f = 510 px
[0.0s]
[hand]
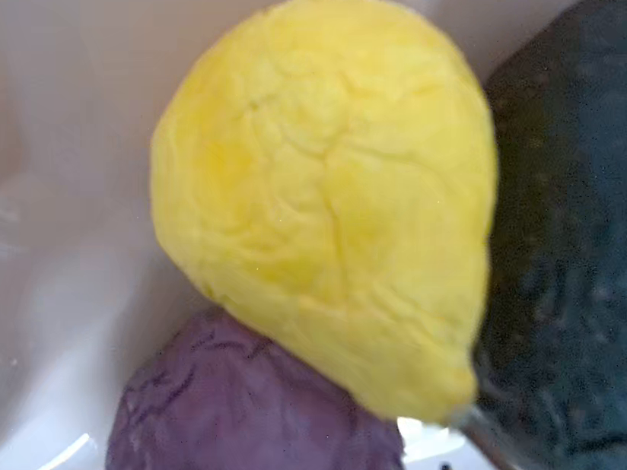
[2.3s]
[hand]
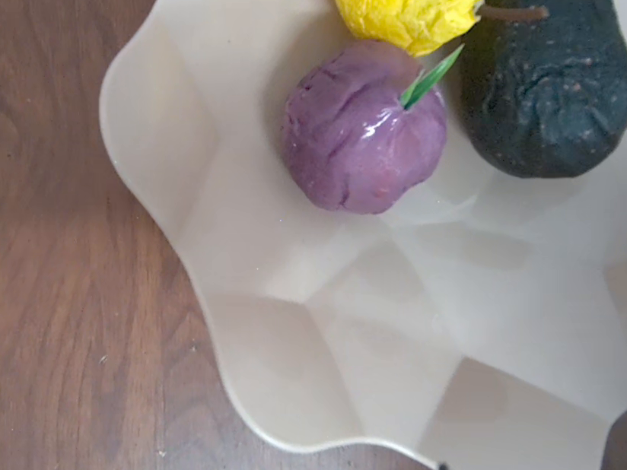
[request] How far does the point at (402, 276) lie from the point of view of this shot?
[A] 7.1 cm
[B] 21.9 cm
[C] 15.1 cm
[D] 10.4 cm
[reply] B
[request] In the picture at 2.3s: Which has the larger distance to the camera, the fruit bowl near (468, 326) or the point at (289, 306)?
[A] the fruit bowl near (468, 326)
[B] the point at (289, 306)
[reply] A
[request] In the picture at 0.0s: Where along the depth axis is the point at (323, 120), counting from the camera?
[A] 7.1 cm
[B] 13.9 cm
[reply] A
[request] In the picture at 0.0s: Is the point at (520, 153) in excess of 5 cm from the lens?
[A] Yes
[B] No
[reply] A
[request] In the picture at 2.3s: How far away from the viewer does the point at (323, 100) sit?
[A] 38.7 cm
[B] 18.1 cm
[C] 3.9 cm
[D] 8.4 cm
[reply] B
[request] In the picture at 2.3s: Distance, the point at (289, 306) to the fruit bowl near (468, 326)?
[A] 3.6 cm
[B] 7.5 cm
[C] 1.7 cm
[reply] B
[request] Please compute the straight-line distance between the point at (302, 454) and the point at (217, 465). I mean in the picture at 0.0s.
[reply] 1.4 cm
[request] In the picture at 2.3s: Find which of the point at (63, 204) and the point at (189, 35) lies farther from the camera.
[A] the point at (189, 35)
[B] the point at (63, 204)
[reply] B
